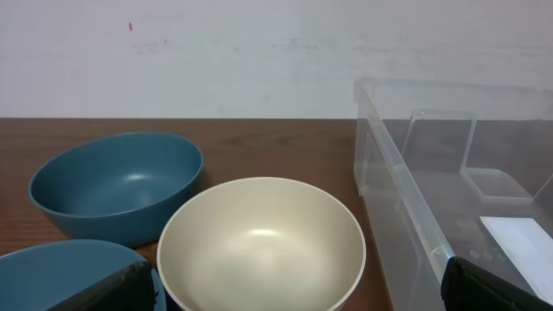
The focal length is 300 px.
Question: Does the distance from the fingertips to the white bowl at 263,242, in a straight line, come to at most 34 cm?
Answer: Yes

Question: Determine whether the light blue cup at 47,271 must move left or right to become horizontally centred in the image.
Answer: Right

